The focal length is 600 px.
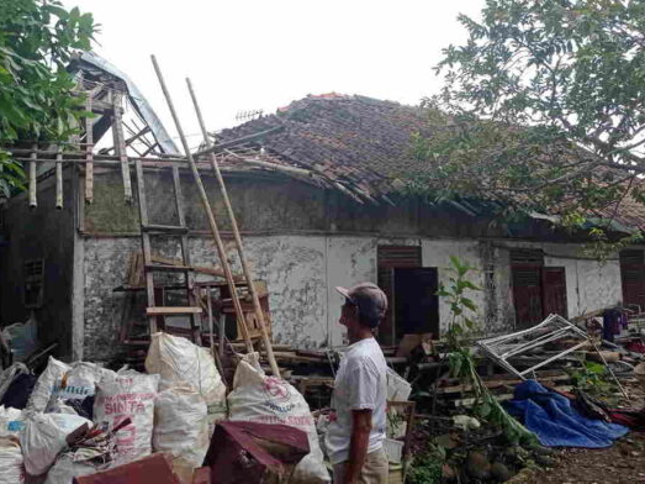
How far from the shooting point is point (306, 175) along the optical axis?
305 inches

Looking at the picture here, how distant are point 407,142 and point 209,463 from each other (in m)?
8.58

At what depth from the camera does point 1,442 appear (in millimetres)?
3910

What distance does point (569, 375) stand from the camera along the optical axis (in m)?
8.46

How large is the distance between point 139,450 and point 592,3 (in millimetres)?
6235

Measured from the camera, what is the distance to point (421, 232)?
946 centimetres

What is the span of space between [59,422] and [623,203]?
11.6 meters

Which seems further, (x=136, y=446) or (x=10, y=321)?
(x=10, y=321)

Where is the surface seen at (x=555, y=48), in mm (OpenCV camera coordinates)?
(2804, -2325, 7273)

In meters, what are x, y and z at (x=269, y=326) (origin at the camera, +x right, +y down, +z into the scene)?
(-0.69, 1.10, 7.73)

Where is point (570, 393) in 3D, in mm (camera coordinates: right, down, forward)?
(3290, 2008, 8029)

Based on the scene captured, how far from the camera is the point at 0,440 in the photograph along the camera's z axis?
12.9 feet

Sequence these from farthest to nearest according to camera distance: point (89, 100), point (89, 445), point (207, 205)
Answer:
point (89, 100)
point (207, 205)
point (89, 445)

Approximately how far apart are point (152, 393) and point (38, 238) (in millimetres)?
4886

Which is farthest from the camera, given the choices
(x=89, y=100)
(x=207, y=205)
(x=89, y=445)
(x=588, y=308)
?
(x=588, y=308)

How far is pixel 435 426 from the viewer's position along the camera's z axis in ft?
23.3

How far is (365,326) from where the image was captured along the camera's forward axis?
2.97 m

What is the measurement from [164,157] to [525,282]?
676 cm

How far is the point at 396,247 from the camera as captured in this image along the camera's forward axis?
9.22 meters

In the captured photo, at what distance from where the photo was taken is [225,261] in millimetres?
6278

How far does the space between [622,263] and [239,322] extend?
30.8 ft

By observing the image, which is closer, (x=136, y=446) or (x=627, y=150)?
(x=136, y=446)
